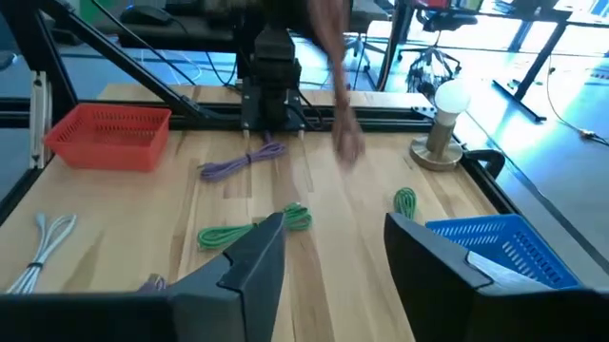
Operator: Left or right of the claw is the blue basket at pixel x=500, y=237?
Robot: Right
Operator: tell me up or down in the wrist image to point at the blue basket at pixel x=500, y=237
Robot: Down
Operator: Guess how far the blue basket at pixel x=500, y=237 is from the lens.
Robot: About 44.1 cm
